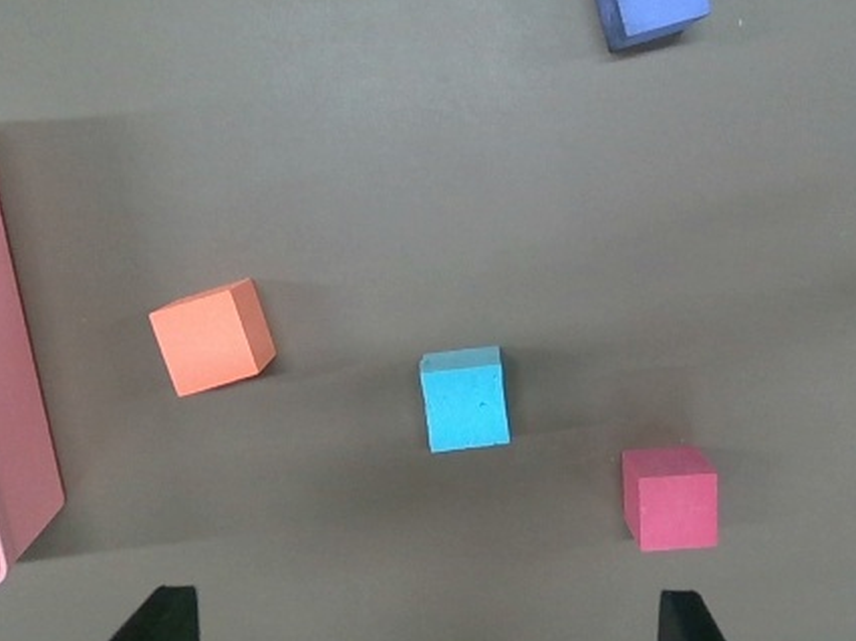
In a horizontally mirrored copy of this shot, the blue block at pixel <464, 398> sits on which side of the orange cube at pixel <208, 335>, left or right? -> left
If a sheet were pulled sideways across the picture so it covered the red cube at pixel <669, 494> before the blue block at pixel <464, 398>, which side would it come from, left or right? -> right
Suppose wrapping paper unrolled sideways across the frame reached the red cube at pixel <669, 494> first and the orange cube at pixel <208, 335> second. Which edge, left or right, did it start at? -> right
